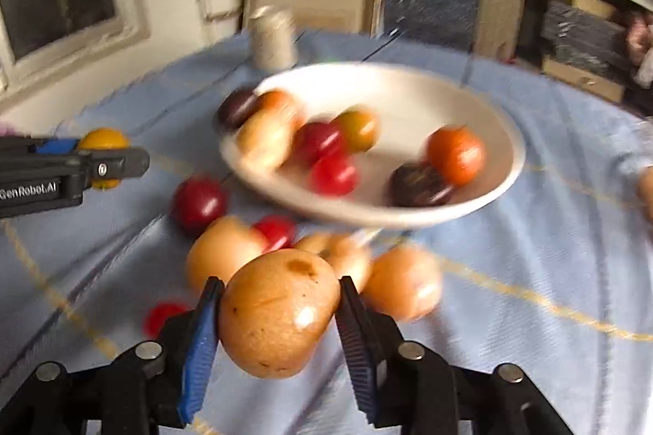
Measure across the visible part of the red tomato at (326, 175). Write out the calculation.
Actual size: about 3.3 cm
Edges: (309, 175), (357, 175)
Apparent size = 357 - 309 = 48 px
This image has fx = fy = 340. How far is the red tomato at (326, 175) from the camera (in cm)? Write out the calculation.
Distance = focal length * actual size / apparent size = 340 * 3.3 / 48 = 23.4 cm
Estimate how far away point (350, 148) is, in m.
0.27
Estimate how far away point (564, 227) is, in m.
0.20
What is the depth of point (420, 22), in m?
1.14
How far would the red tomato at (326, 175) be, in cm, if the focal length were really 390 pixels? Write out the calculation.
Distance = focal length * actual size / apparent size = 390 * 3.3 / 48 = 26.8 cm
